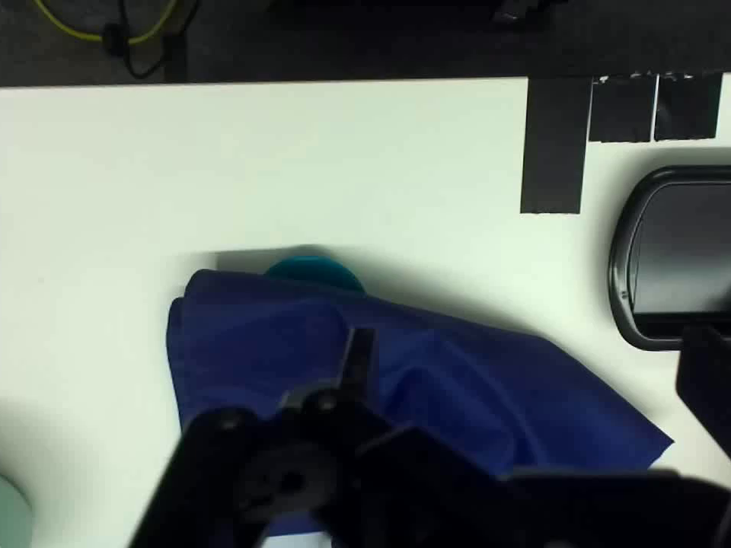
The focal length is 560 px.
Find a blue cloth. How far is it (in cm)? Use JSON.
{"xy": [481, 383], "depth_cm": 43.8}
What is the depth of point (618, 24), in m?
1.15
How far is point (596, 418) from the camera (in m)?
0.47
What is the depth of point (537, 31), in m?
1.15
